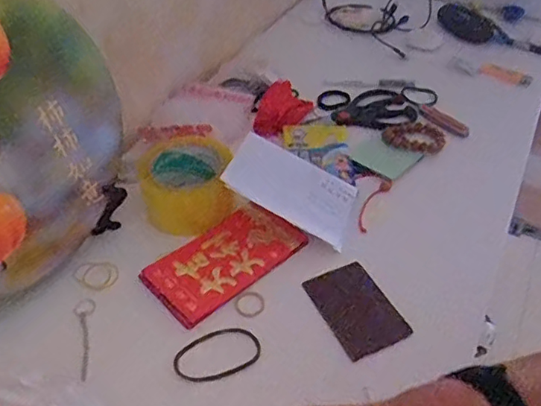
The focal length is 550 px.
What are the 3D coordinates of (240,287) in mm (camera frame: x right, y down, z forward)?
(-31, 88, 579)

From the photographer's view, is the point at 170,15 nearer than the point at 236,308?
No

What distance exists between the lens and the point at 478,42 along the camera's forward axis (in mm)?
1072

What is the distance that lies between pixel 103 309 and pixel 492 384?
15.15 inches

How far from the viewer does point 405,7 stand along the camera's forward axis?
1060 millimetres

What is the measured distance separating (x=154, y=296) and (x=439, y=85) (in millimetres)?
645

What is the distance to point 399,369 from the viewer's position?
514 mm

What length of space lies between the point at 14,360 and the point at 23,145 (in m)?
0.200

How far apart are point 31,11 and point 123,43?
0.203 metres

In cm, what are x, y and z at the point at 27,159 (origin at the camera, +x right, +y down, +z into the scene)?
(-22.6, -4.1, 52.5)

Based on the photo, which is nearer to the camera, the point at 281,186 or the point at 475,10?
the point at 281,186

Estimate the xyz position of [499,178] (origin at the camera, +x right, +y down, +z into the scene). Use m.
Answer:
(0.341, -0.036, 0.807)

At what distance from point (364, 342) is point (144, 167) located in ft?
0.975

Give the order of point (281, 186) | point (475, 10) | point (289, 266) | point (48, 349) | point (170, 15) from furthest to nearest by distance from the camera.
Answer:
1. point (475, 10)
2. point (170, 15)
3. point (281, 186)
4. point (289, 266)
5. point (48, 349)

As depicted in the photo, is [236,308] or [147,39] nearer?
[236,308]

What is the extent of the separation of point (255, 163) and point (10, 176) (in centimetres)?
26.8

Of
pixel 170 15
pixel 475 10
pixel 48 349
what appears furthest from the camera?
pixel 475 10

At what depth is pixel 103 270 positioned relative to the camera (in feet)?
1.968

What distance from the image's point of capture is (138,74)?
0.725 metres

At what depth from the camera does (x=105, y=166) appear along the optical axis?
59.2 cm

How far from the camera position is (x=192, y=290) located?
57.3 cm

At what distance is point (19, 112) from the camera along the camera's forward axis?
509 mm

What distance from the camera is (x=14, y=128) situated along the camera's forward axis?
50.9 centimetres
